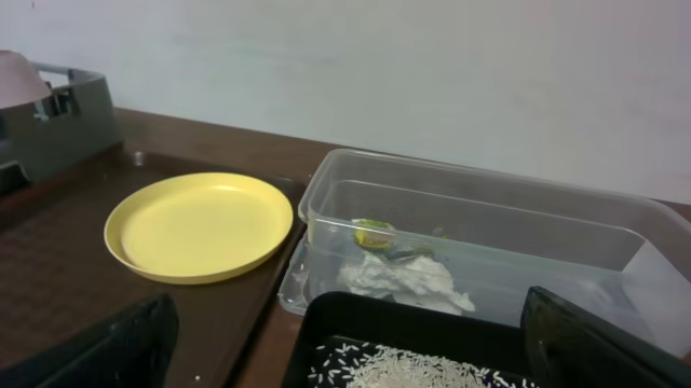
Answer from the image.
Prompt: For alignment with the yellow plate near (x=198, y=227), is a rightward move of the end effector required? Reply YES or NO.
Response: NO

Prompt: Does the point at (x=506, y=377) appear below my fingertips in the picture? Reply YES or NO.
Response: YES

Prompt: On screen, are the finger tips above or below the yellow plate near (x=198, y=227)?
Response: below

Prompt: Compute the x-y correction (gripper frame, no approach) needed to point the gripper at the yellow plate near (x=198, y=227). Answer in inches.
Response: 6.2 inches to the left, 4.8 inches down

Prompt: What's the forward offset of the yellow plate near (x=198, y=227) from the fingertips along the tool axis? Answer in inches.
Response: 10.1 inches

